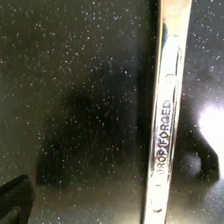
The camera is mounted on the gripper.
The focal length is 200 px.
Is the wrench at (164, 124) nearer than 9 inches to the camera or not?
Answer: yes
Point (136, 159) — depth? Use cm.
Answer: 10.2
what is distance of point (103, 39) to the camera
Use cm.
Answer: 9.3
